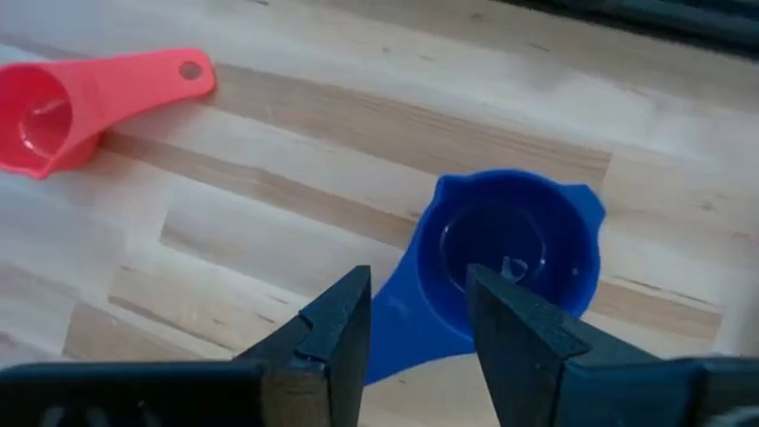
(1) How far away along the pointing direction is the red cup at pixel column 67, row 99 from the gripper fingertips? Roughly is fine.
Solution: 14 cm
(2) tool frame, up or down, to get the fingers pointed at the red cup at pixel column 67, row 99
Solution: up
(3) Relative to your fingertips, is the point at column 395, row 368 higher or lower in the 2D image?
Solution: lower
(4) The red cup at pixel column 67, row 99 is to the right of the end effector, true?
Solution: no
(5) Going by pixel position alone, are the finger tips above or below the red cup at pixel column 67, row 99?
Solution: below
